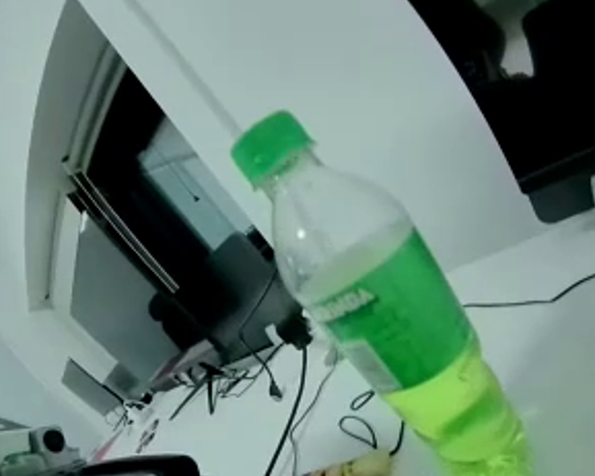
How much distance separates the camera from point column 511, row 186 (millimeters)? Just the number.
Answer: 416
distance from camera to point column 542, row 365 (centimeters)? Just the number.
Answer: 18.4
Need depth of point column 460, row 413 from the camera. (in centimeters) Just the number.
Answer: 11.3
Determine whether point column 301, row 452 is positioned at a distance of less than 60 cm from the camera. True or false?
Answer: True
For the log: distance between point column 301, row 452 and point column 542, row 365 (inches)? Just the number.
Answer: 10.8
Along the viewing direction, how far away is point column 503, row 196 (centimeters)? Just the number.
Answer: 42.7
